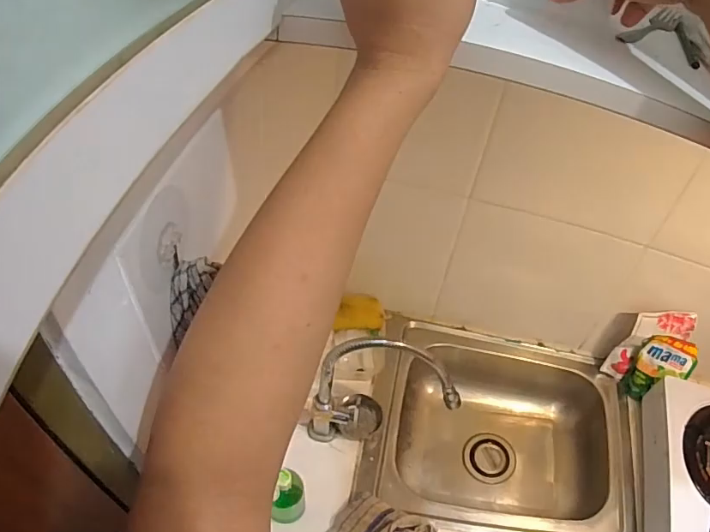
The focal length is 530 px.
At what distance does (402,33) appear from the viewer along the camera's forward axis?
0.237 metres

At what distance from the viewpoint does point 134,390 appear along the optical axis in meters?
0.294

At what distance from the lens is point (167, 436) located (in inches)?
9.39

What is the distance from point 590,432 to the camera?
35.78 inches

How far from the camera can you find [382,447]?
2.733 feet

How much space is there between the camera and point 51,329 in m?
0.217

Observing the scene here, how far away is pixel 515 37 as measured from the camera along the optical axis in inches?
11.95

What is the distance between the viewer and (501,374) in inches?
40.12

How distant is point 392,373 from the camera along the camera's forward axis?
911mm
